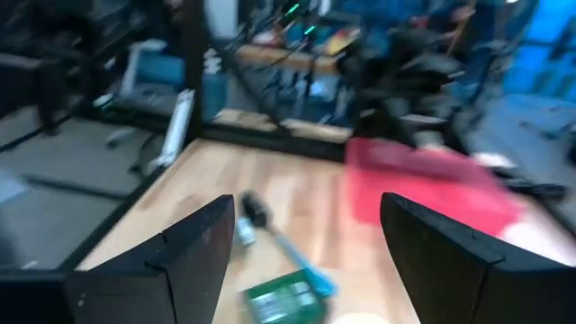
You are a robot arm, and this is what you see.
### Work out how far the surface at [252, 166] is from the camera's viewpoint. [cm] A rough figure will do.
Its depth is about 58 cm.

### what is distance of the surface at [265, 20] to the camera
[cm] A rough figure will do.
The depth is 179 cm.

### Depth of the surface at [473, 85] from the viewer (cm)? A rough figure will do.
It's about 405 cm away.

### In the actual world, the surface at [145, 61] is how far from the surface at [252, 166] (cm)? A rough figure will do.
About 164 cm.

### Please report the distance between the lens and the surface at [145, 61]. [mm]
It's roughly 1842 mm from the lens.

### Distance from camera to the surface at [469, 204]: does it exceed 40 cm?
Yes.

